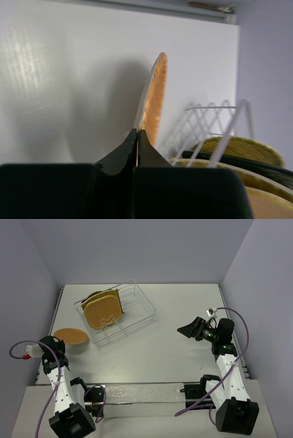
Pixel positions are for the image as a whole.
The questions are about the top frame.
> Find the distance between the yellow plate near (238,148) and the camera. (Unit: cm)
33.4
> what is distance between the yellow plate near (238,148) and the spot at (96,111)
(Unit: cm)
26.7
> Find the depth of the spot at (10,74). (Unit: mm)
172
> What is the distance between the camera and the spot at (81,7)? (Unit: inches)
8.2
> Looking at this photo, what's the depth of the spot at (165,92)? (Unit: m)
0.333
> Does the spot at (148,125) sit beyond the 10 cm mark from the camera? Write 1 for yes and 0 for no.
1
